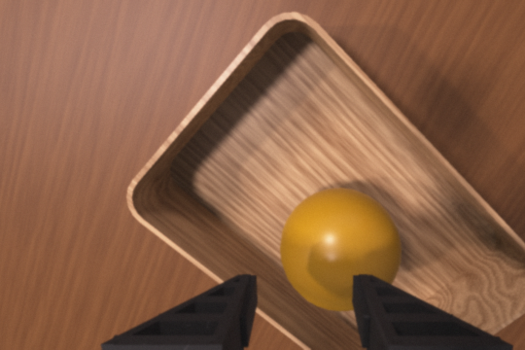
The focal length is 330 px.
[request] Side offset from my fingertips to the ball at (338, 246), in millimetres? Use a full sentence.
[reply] The TCP must translate sideways to align with the ball at (338, 246), by 16 mm right.
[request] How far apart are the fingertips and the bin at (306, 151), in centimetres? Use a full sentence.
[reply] The separation between the fingertips and the bin at (306, 151) measures 9.4 cm.
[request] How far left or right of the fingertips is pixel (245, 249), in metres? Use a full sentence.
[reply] Compared with the fingertips, pixel (245, 249) sits off to the side by 0.038 m left.
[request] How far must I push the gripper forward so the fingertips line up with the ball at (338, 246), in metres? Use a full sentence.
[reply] Projected onto the approach axis, the distance from the fingertips to the ball at (338, 246) comes to 0.025 m.
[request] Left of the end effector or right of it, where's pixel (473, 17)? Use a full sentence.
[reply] Relative to the gripper, pixel (473, 17) is on the right.
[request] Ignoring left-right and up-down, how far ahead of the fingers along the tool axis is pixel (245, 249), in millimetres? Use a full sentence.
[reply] Ignoring sideways offset, pixel (245, 249) is ahead of the fingertips along the gripper's axis by 80 mm.
